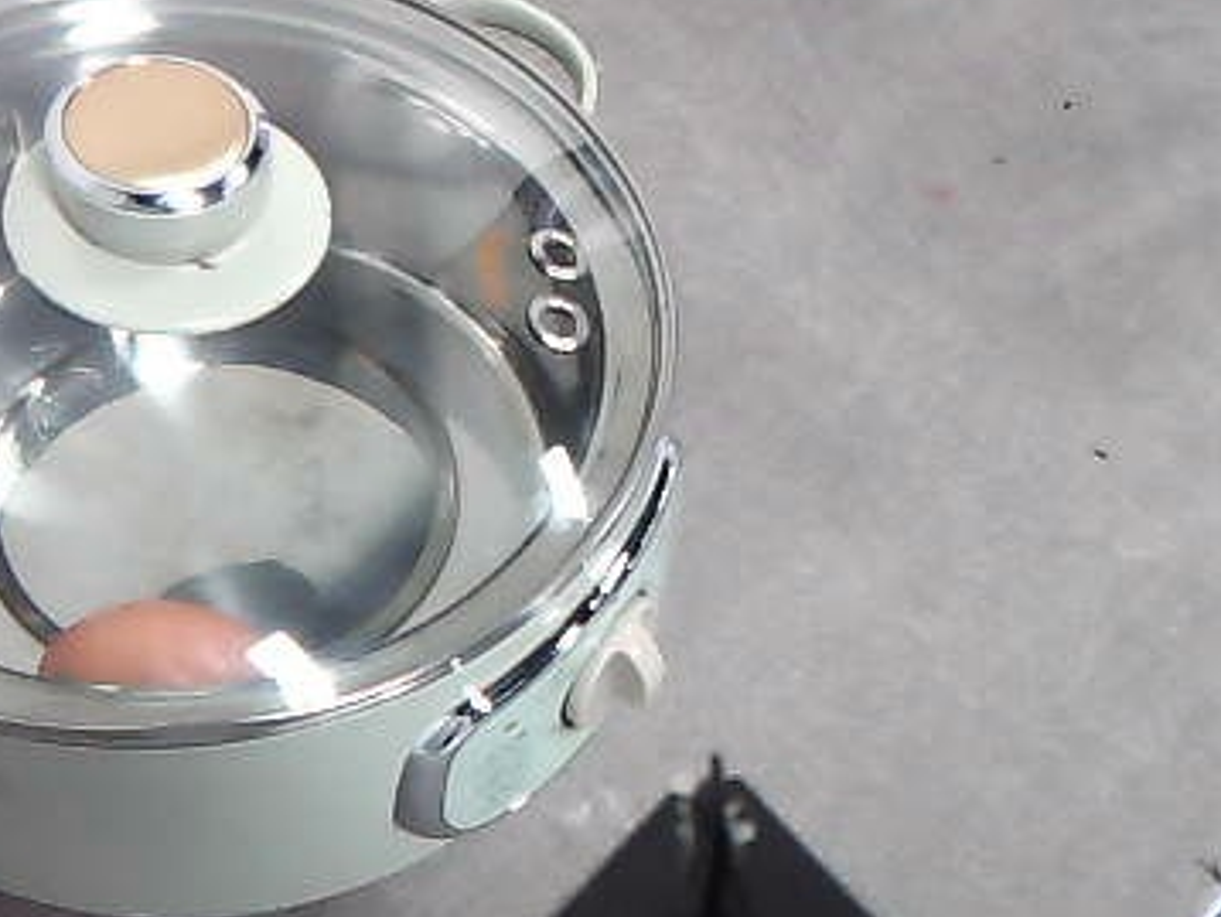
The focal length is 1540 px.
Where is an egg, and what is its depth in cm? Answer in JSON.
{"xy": [158, 639], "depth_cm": 34.9}
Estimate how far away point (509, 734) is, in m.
0.386
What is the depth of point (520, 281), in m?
0.455
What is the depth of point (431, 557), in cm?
45.3
